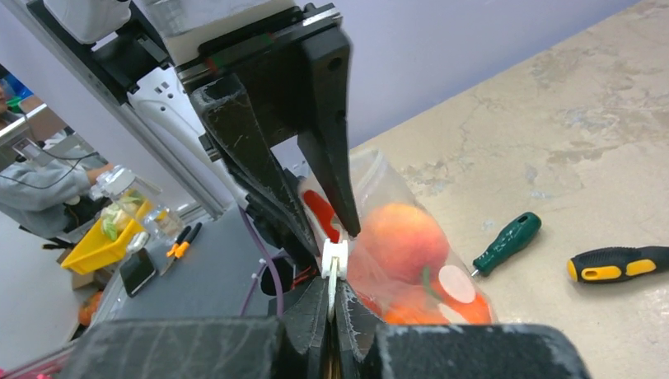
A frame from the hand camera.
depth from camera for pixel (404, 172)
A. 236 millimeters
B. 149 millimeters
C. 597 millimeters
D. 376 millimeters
C. 597 millimeters
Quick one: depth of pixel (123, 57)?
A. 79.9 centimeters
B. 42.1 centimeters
B. 42.1 centimeters
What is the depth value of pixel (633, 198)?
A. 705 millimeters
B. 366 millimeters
B. 366 millimeters
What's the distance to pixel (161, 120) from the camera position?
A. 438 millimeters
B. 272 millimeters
A. 438 millimeters
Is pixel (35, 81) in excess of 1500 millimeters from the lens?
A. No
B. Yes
A. No
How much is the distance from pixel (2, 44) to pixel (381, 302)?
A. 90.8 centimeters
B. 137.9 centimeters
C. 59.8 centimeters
A. 90.8 centimeters
